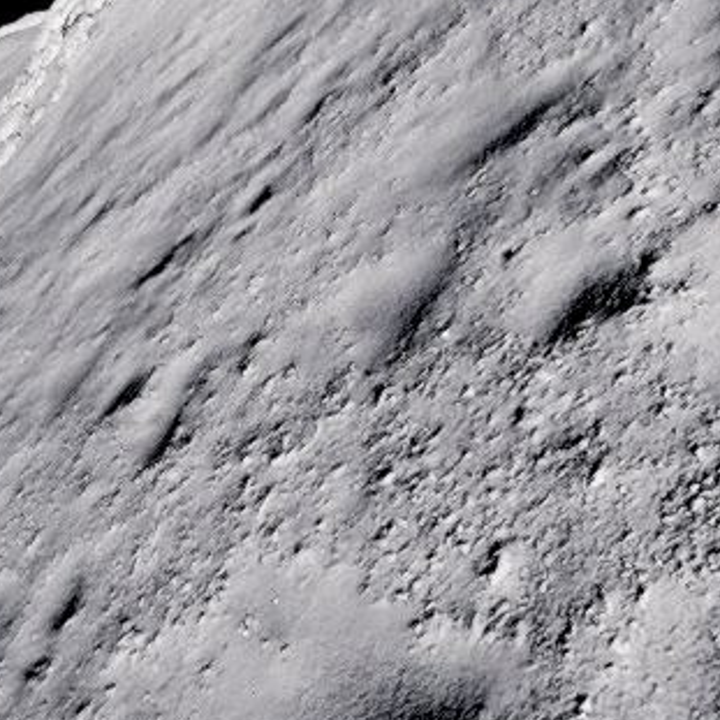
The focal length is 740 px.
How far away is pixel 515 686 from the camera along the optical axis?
3119 mm

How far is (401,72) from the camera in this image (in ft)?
23.4

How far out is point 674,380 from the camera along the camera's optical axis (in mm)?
3551

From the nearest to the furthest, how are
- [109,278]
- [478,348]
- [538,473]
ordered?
[538,473], [478,348], [109,278]

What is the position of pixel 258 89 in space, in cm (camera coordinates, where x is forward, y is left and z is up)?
(932, 135, 354)

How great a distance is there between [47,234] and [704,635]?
11.0 m

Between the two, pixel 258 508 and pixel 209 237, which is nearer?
pixel 258 508

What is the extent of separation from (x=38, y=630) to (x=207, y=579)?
5.39ft

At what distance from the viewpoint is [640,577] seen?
3.12m

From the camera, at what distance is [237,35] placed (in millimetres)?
11268

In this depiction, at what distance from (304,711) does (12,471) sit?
4659mm

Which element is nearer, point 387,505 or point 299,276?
point 387,505

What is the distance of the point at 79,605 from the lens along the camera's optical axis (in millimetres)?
5001

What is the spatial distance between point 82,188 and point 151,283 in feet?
16.7

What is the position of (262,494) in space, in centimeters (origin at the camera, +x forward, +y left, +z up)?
(462, 63, -82)

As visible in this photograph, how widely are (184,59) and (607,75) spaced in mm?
9091

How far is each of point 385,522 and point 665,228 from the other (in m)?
2.08

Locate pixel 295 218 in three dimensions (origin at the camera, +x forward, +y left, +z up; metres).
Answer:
(6.61, 0.62, 1.29)

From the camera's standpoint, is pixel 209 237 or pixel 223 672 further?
pixel 209 237

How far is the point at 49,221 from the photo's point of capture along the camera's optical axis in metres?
11.7

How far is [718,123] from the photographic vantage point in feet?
14.3

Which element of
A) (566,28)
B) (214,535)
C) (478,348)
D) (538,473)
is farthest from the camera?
(566,28)

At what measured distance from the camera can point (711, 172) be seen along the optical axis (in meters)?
4.17
